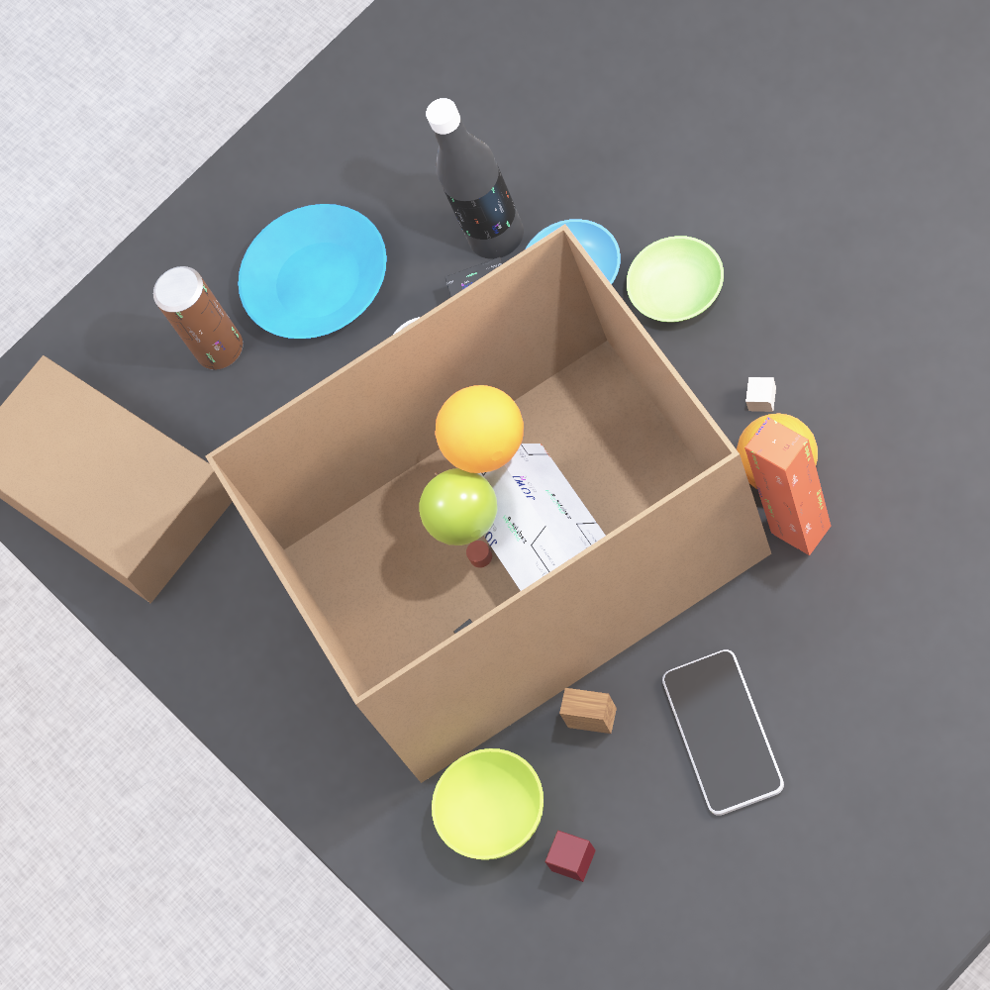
The distance between the lens and the phone located at (723, 733) is 2.18 meters.
Looking through the camera, the spot at (26, 467) is about 2.41 meters away.
In this image, the depth of the block located at (760, 394) is roughly 2.30 meters.
Of the two, the spot at (353, 271) and the box located at (788, 485), the one nearest the camera is the box located at (788, 485).
